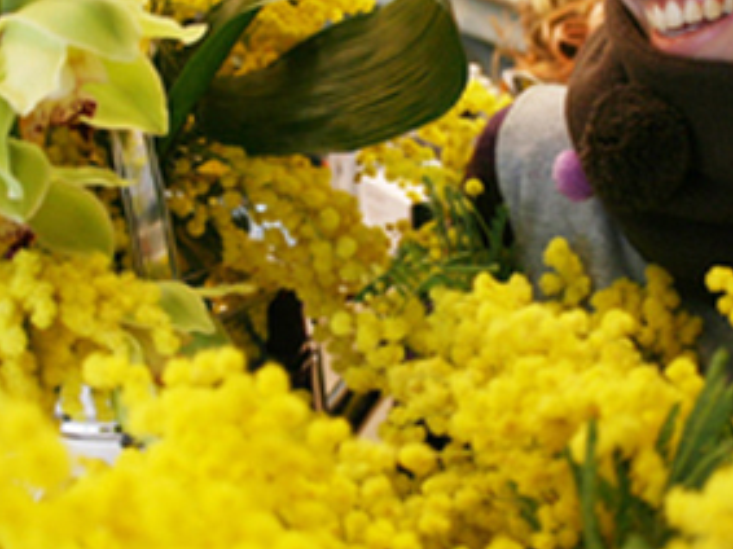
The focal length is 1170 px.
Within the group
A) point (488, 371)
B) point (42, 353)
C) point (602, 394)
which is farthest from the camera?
point (42, 353)

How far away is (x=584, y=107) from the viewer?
0.70 meters

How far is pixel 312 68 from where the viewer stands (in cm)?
67

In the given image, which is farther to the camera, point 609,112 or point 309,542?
point 609,112

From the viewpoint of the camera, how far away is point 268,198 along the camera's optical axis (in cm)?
64

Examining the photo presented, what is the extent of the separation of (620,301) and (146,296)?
245 mm

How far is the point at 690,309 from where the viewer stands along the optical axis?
697 millimetres

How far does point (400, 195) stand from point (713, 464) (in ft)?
2.86

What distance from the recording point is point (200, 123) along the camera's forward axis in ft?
2.20

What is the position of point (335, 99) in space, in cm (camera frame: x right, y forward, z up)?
(-2, 65, 10)

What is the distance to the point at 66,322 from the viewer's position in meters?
0.50

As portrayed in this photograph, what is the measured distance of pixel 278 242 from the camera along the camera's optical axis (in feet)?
2.18

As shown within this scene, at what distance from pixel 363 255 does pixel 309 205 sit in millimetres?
40

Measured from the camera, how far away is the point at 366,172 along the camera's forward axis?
73 centimetres

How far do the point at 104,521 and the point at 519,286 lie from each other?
0.20 metres

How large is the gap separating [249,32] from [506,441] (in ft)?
1.27

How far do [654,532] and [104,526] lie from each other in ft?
0.51

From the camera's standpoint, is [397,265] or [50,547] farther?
[397,265]

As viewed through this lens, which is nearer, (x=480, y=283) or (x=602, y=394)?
(x=602, y=394)

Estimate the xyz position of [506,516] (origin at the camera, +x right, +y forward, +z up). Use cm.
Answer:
(5, 42, -9)

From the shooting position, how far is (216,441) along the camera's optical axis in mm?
301

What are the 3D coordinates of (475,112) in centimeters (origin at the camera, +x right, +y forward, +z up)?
(8, 87, 12)

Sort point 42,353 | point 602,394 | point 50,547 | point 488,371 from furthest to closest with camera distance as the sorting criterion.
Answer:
point 42,353 > point 488,371 > point 602,394 > point 50,547
